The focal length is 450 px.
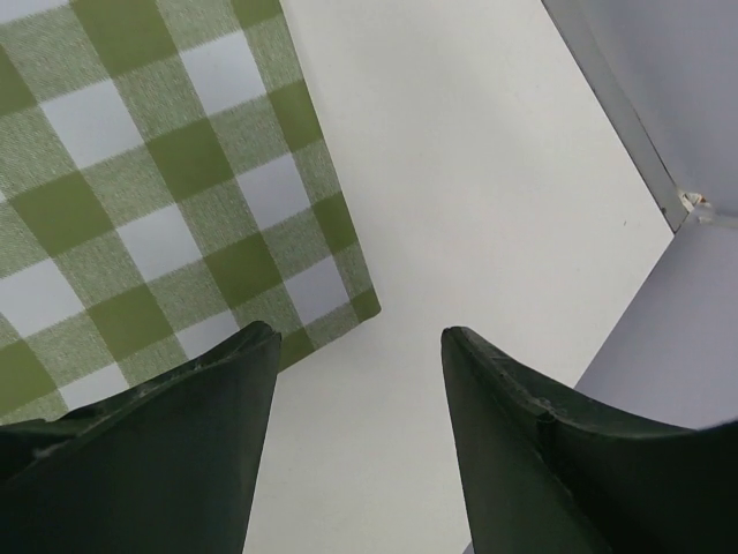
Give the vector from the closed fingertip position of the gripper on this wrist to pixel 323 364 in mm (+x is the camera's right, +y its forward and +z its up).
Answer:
(-19, 95, -28)

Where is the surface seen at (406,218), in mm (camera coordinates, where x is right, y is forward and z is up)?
(22, 238, 30)

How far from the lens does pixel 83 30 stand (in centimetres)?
14.9

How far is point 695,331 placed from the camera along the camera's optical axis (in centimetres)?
38.3

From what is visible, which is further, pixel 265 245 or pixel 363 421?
pixel 363 421

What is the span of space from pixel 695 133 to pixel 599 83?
0.329 feet

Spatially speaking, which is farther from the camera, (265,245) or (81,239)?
(265,245)

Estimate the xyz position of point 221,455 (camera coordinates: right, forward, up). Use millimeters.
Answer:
(-29, 91, -36)

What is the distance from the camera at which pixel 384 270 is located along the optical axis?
243 mm

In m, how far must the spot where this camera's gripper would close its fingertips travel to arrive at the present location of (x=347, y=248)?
0.085

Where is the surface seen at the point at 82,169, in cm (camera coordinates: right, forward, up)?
(-10.1, 16.2, 3.9)

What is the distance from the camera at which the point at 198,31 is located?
0.165 meters

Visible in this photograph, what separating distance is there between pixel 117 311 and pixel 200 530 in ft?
0.426

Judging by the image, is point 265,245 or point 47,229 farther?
point 265,245

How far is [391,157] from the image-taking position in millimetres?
222

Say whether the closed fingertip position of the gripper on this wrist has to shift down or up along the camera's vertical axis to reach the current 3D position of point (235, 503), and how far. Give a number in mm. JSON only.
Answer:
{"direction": "down", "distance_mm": 32}

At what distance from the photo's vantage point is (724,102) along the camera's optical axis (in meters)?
0.284

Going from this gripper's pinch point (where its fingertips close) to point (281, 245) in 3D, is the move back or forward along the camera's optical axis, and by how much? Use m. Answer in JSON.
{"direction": "forward", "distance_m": 0.060}

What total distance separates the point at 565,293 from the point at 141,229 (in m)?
0.281

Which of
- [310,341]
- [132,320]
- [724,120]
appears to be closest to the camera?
[132,320]

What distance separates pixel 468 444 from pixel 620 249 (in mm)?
303

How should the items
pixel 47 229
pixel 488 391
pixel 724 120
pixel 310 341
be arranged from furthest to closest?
1. pixel 724 120
2. pixel 310 341
3. pixel 47 229
4. pixel 488 391

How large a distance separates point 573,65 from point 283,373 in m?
0.241

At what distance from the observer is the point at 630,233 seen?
34.8 centimetres

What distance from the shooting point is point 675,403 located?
369 millimetres

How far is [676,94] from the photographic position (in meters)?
0.299

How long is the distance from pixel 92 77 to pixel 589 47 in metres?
0.269
